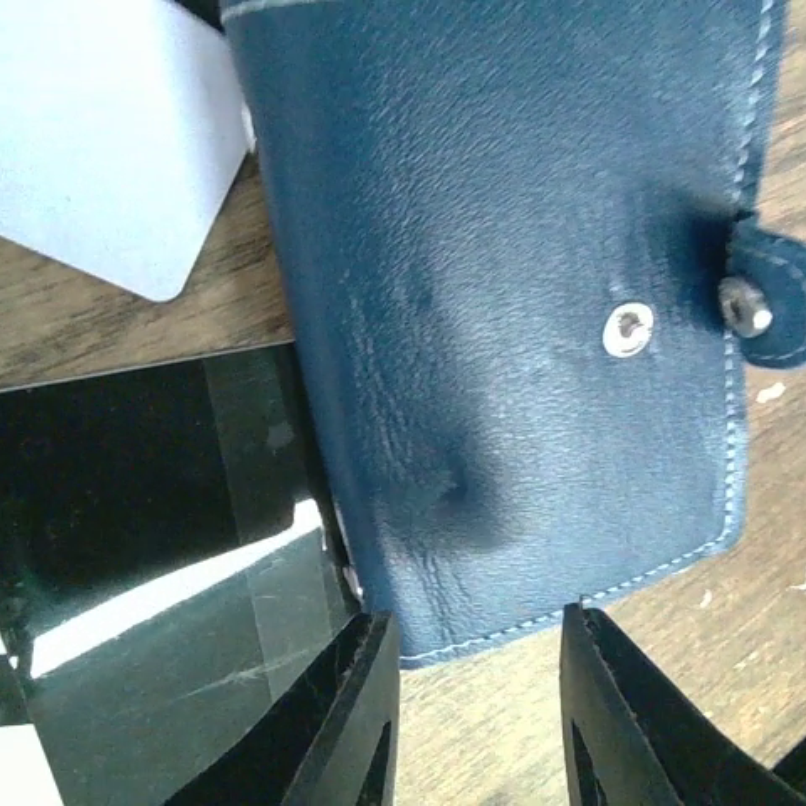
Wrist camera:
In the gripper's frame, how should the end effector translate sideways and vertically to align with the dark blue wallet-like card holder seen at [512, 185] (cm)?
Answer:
0.4 right, 6.1 up
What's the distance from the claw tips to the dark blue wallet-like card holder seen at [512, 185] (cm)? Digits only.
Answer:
6.6
